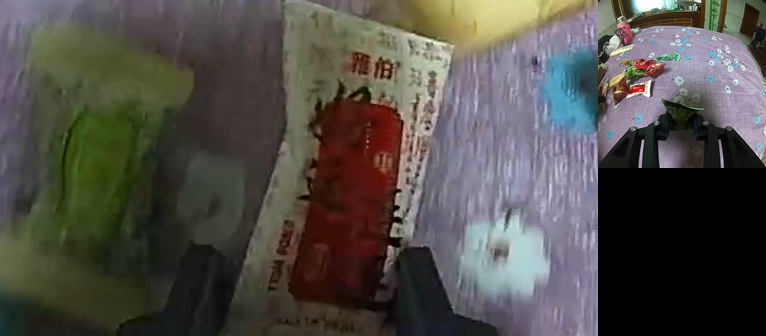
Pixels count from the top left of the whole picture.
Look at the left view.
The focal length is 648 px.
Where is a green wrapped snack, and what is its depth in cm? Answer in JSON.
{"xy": [92, 173], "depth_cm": 11.2}
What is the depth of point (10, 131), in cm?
12.9
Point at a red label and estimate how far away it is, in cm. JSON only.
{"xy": [348, 188], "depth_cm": 11.7}
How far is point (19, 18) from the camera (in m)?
0.137
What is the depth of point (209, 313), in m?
0.098
